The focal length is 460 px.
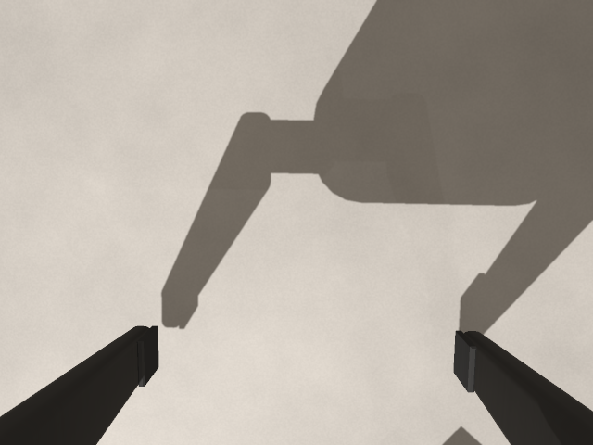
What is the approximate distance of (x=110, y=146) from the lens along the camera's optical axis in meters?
0.156

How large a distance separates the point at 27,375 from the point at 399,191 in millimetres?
147

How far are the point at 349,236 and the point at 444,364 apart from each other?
0.055 meters

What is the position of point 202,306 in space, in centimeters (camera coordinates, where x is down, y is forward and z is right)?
(2.9, 16.0, -3.3)

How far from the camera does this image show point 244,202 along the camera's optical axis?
0.513 feet

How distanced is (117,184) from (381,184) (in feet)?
0.293

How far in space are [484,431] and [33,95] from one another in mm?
192

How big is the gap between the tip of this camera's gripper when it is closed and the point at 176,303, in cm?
4.8

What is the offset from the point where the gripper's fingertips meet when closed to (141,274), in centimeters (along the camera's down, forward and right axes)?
(-2.2, 1.2, -5.7)

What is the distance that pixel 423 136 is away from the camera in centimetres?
15.2

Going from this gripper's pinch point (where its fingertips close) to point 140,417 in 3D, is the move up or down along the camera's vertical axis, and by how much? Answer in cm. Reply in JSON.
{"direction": "down", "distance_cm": 2.9}

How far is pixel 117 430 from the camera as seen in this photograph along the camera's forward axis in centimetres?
16.6

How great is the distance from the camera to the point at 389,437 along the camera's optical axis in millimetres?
163

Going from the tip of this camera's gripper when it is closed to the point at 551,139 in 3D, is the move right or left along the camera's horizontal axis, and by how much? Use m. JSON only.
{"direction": "right", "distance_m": 0.080}

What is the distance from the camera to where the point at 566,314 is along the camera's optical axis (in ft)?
0.511

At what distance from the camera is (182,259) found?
159 mm

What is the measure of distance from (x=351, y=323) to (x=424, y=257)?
3.3cm

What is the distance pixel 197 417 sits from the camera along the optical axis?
165 millimetres

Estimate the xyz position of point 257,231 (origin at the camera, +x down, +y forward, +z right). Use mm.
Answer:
(3, 157, -13)

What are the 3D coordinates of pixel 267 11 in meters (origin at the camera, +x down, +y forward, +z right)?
(-0.068, 0.150, -0.009)

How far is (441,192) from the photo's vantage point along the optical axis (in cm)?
15.3
